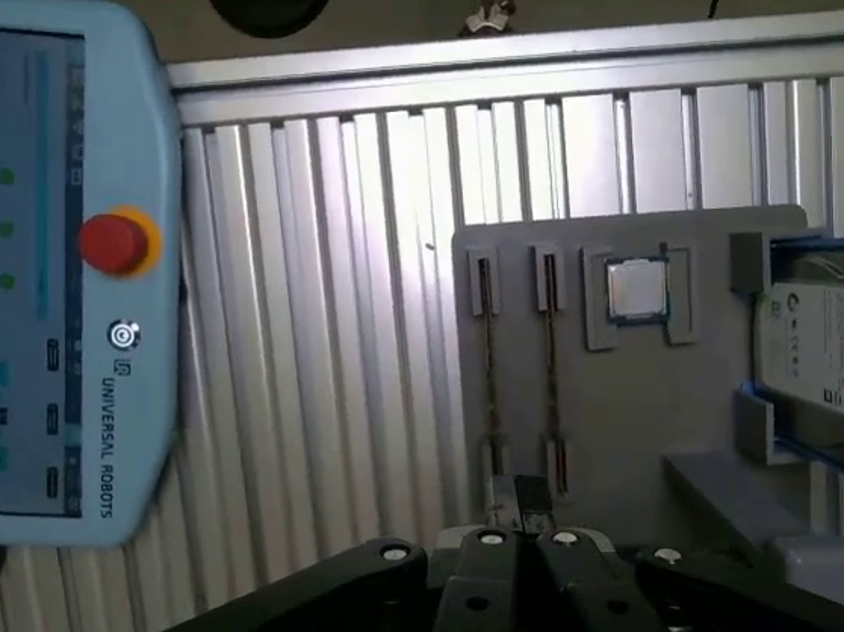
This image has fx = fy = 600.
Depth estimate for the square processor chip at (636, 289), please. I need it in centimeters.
Approx. 33.4 cm
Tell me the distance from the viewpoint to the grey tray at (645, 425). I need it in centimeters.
Approx. 35.3 cm
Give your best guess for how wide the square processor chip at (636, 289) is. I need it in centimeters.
Approx. 3.3 cm
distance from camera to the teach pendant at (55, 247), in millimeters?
Approx. 315 mm
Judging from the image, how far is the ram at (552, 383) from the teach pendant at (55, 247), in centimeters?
Approx. 28.2 cm
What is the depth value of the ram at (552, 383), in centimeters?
Approx. 34.8 cm
